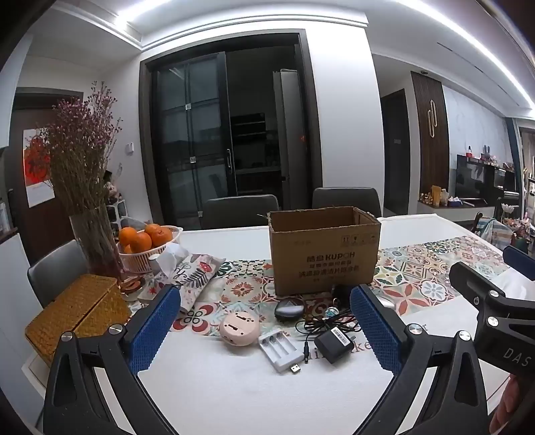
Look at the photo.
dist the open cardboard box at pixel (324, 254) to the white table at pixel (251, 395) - 28.5 centimeters
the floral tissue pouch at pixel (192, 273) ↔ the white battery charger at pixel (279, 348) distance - 26.2 centimeters
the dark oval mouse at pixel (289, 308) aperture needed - 5.7 centimeters
